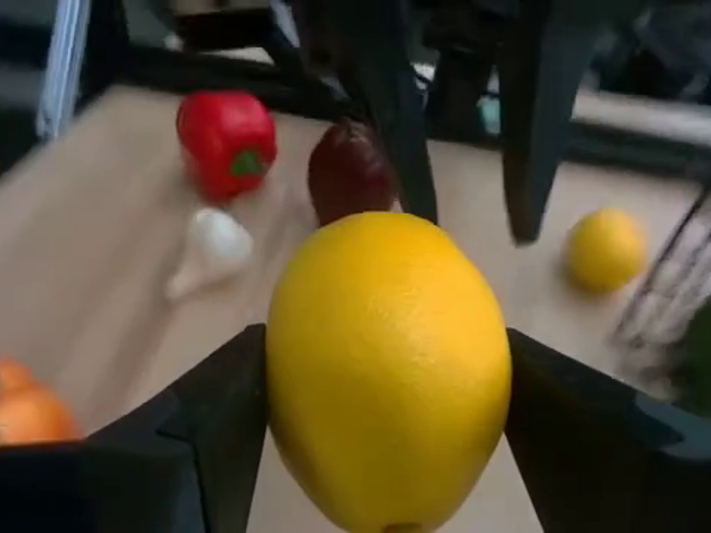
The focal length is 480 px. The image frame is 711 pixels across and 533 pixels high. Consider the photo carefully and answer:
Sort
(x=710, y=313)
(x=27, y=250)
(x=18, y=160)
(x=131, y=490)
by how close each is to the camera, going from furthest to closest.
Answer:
(x=18, y=160), (x=27, y=250), (x=710, y=313), (x=131, y=490)

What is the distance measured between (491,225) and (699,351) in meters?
0.174

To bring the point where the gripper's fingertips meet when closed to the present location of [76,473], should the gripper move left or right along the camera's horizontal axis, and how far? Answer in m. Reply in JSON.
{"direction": "left", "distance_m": 0.031}

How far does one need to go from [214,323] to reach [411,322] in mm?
242

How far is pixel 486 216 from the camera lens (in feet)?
1.374

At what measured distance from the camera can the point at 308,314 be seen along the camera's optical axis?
86 mm

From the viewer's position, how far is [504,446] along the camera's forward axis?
267 mm

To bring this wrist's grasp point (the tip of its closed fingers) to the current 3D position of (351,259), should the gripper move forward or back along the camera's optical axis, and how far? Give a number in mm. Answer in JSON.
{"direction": "back", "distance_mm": 19}

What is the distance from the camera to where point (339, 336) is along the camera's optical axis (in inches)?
3.24

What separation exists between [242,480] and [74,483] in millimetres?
54

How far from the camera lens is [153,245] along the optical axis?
34.3cm

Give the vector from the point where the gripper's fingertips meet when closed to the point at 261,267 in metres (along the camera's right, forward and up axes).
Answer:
(-0.075, 0.232, 0.019)

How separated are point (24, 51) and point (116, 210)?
307 millimetres

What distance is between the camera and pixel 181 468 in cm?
6.0

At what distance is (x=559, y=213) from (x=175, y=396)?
426 millimetres

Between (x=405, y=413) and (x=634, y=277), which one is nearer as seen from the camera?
(x=405, y=413)

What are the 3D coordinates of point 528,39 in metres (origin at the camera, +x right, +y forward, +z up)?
(0.049, 0.137, 0.064)

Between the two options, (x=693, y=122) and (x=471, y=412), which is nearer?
(x=471, y=412)

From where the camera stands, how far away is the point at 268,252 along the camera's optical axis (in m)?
0.353

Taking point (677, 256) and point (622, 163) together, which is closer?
point (677, 256)

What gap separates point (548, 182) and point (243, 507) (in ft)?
0.360

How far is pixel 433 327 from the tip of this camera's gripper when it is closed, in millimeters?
29

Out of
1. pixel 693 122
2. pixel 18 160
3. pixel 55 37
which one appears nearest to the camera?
pixel 18 160

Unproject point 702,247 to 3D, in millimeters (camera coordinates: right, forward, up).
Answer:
(306, 429, 16)

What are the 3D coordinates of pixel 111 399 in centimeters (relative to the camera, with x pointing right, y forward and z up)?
(-13.4, 25.7, -7.2)

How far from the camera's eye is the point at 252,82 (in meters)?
0.507

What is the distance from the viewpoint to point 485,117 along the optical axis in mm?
492
